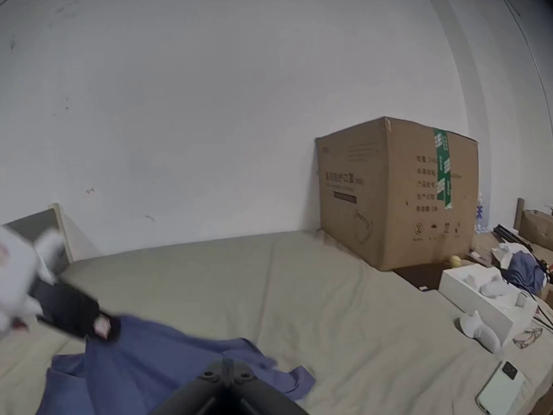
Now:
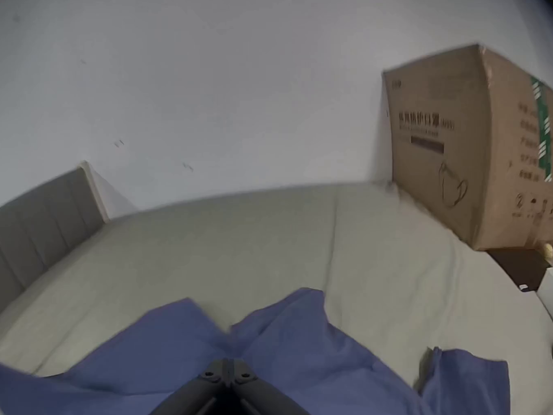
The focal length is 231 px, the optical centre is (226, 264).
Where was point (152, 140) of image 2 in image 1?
[121, 191]
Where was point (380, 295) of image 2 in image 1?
[302, 304]
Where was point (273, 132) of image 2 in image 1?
[222, 192]
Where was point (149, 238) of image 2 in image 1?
[119, 276]
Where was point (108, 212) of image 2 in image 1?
[73, 254]
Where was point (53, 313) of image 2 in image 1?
[39, 333]
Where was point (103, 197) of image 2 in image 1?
[69, 239]
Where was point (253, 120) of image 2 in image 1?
[207, 181]
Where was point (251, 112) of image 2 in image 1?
[206, 174]
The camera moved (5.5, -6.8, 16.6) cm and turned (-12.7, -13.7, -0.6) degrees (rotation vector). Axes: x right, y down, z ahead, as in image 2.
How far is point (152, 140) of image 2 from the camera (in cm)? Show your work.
Match in image 1: (121, 191)
Lens distortion: too large to triangulate
Estimated depth ≈ 96.8 cm
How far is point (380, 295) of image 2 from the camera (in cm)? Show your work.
Match in image 1: (302, 304)
Lens distortion: too large to triangulate
Estimated depth ≈ 33.2 cm
